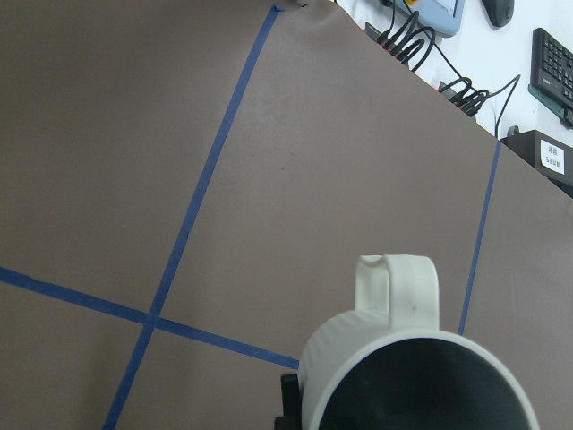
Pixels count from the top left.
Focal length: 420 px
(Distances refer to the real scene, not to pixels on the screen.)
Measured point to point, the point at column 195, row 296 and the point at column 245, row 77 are 226mm apart.
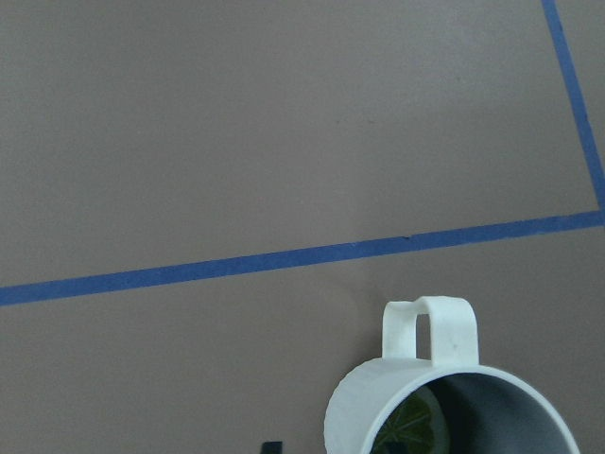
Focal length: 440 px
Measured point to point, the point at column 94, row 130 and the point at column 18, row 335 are 121mm apart.
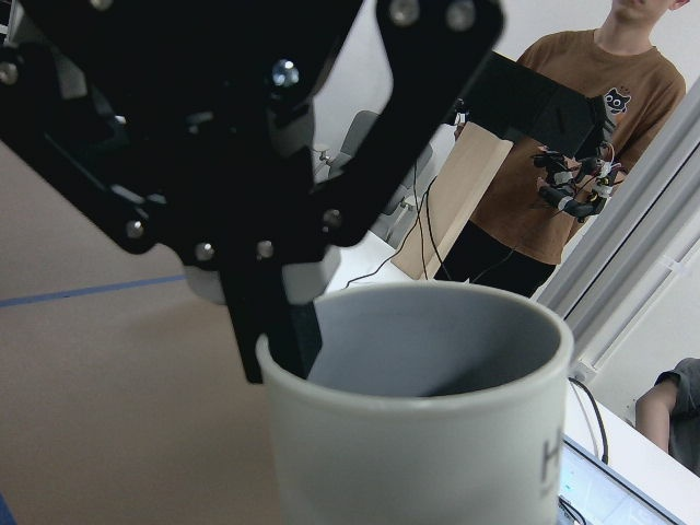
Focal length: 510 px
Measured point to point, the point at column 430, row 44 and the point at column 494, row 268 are 1503mm apart.
